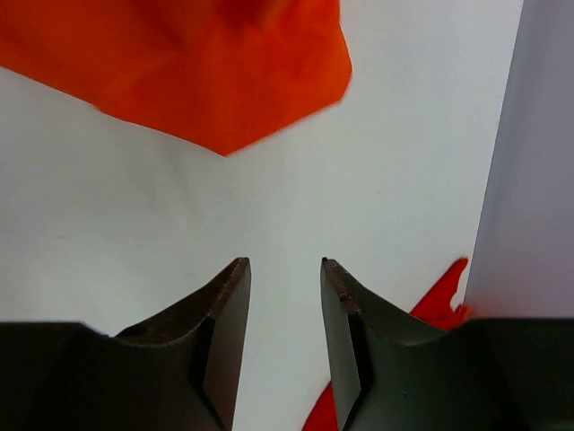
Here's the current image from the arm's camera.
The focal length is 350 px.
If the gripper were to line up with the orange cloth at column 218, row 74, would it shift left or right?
The orange cloth at column 218, row 74? left.
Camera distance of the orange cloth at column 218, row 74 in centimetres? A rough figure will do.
I'd estimate 22 cm.
